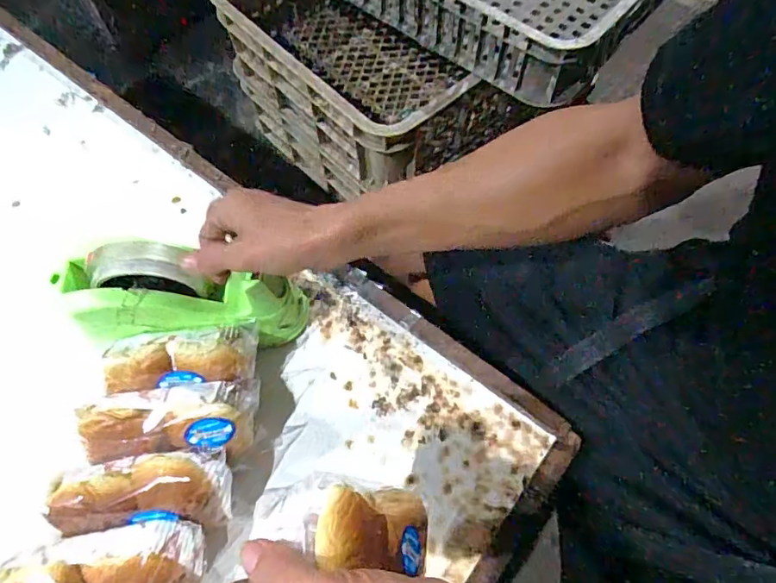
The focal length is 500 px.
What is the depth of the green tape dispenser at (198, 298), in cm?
42.2
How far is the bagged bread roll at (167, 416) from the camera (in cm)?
41.8
